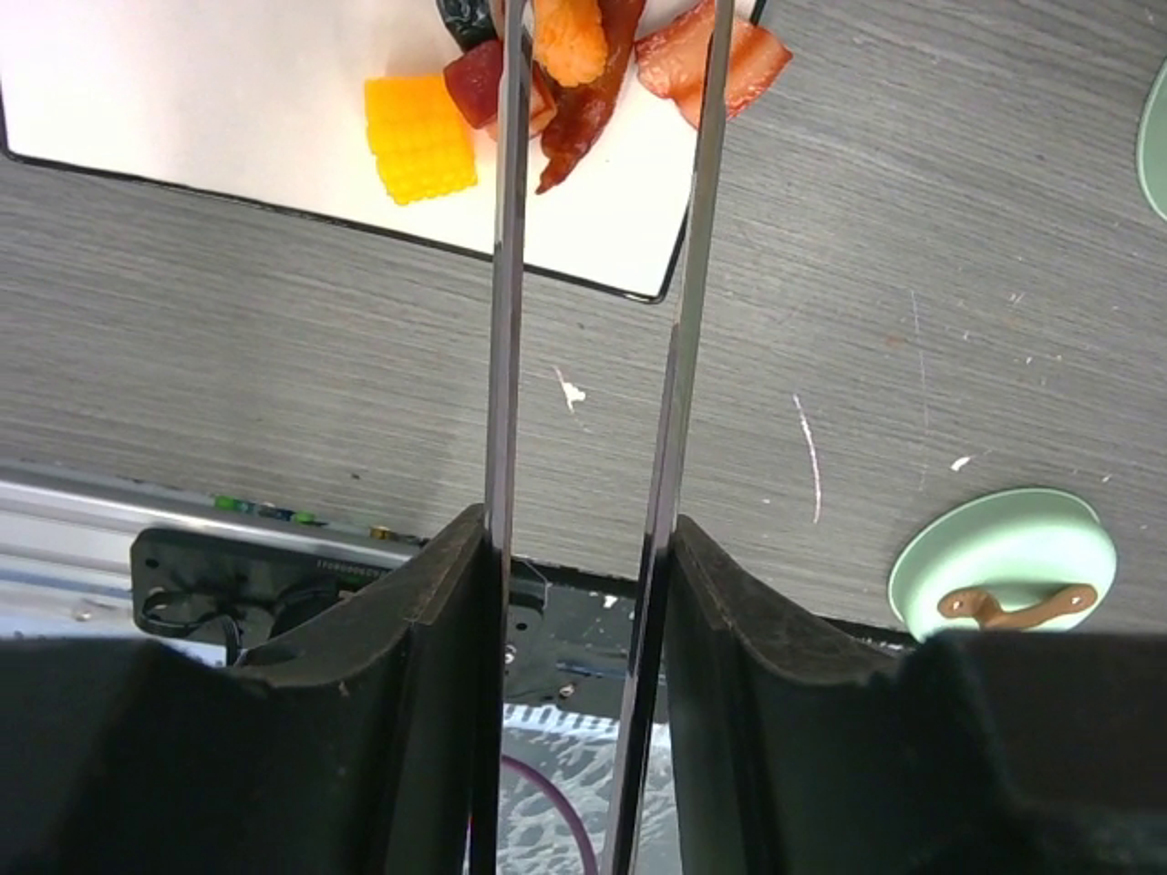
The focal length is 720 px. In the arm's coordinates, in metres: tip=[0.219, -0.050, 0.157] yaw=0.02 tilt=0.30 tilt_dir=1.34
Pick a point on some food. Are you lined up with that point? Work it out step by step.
Food: at (420, 135)
Spot straight below the gripper: (548, 271)
Error right in the picture ≈ -0.037 m
Error up in the picture ≈ 0.057 m
Picture right, in the arm's axes = (cos(yaw), sin(yaw)) = (cos(0.02), sin(0.02)) = (1.000, 0.020)
Picture up, in the arm's axes = (-sin(yaw), cos(yaw)) = (-0.020, 1.000)
Move = error right * picture right + error up * picture up = -0.037 * (1.000, 0.020) + 0.057 * (-0.020, 1.000) = (-0.038, 0.056) m
Target = tip + move = (0.219, -0.050) + (-0.038, 0.056) = (0.181, 0.006) m
Length of the move = sqrt((-0.038)^2 + 0.056^2) = 0.068 m
Lined up (within 0.02 m)? 0.068 >= 0.02, so no
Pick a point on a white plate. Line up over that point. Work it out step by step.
White plate: at (232, 99)
Spot straight below the gripper: (548, 271)
Error right in the picture ≈ -0.096 m
Error up in the picture ≈ 0.063 m
Picture right, in the arm's axes = (cos(yaw), sin(yaw)) = (cos(0.02), sin(0.02)) = (1.000, 0.020)
Picture up, in the arm's axes = (-sin(yaw), cos(yaw)) = (-0.020, 1.000)
Move = error right * picture right + error up * picture up = -0.096 * (1.000, 0.020) + 0.063 * (-0.020, 1.000) = (-0.097, 0.061) m
Target = tip + move = (0.219, -0.050) + (-0.097, 0.061) = (0.122, 0.011) m
Length of the move = sqrt((-0.097)^2 + 0.061^2) = 0.115 m
Lined up before the move (within 0.02 m)? 0.115 >= 0.02, so no
